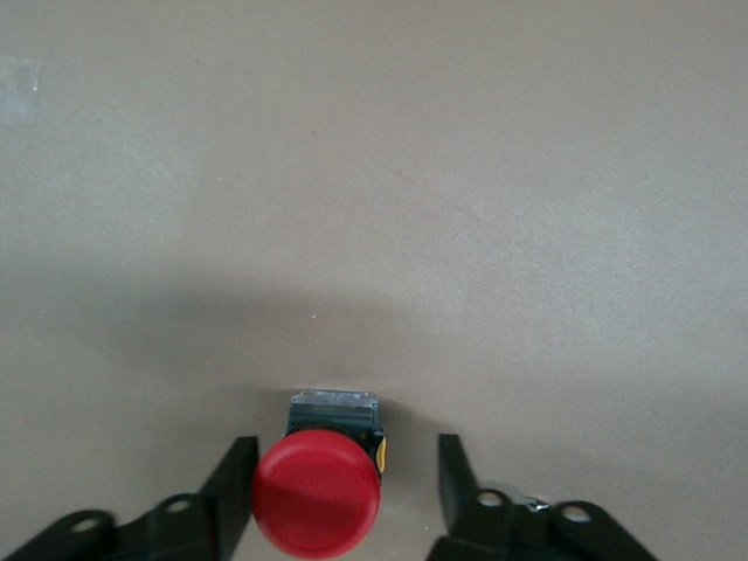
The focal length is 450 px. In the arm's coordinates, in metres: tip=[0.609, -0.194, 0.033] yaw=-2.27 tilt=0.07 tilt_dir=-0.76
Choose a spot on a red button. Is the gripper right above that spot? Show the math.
Red button: at (316, 491)
Where the gripper would land: (349, 456)
Offset right in the picture ≈ -0.009 m
Offset up in the picture ≈ -0.001 m
Picture right, in the arm's axes = (cos(yaw), sin(yaw)) = (cos(-2.27), sin(-2.27)) = (-0.644, -0.765)
Picture up, in the arm's axes = (-sin(yaw), cos(yaw)) = (0.765, -0.644)
Move = offset right × picture right + offset up × picture up = -0.009 × (-0.644, -0.765) + (-0.001) × (0.765, -0.644) = (0.005, 0.008) m
Target = tip + move = (0.609, -0.194) + (0.005, 0.008) = (0.614, -0.186) m
Distance to move = √(0.005² + 0.008²) = 0.009 m
Lined up (within 0.02 m)? 0.009 < 0.02, so yes
